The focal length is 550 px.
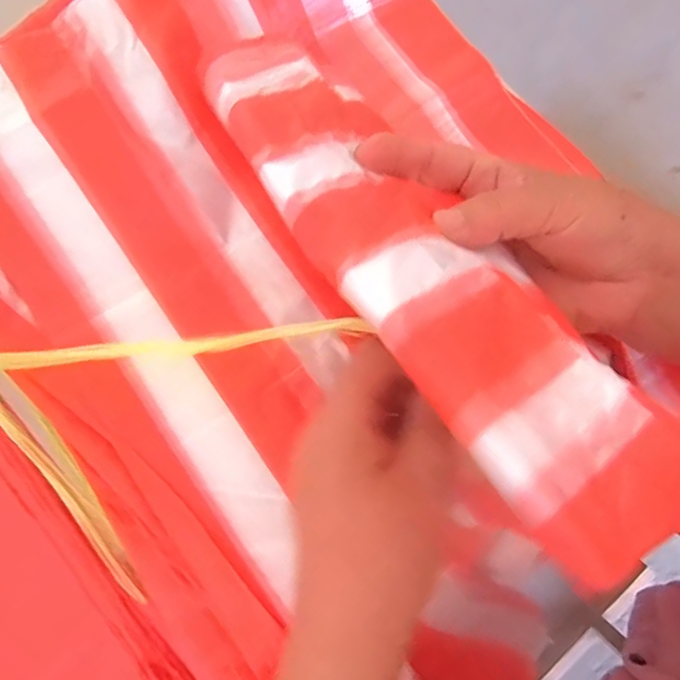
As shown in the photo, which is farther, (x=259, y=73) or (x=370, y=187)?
(x=259, y=73)

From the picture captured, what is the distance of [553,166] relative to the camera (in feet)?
1.104

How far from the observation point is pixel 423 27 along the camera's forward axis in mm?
359

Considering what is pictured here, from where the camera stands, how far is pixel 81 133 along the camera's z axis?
0.315 m

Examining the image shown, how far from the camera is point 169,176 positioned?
0.331 meters

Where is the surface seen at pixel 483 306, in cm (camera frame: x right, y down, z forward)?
(5.3, -1.2, 19.9)

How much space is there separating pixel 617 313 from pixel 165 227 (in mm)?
253

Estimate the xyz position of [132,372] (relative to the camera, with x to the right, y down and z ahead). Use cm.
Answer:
(-11.4, 1.8, 31.0)

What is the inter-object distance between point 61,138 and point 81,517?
0.222 m

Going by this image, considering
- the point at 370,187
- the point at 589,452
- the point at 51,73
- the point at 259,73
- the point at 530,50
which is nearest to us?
the point at 589,452

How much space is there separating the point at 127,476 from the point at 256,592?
9.2cm

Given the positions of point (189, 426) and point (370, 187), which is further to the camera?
point (189, 426)

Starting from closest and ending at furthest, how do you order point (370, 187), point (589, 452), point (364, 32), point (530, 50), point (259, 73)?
point (589, 452)
point (370, 187)
point (259, 73)
point (364, 32)
point (530, 50)

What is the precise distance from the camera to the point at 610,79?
0.973m

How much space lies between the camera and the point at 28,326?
31.4 cm

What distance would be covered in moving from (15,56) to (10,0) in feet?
1.017

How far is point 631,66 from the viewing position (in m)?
0.951

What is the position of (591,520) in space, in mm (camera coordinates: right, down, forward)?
(77, 55, 164)

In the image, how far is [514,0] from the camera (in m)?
1.036

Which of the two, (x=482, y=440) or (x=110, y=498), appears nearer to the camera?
(x=482, y=440)

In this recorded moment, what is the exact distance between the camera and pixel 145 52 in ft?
1.063

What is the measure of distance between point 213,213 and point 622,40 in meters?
0.936

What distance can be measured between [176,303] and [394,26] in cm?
23.0
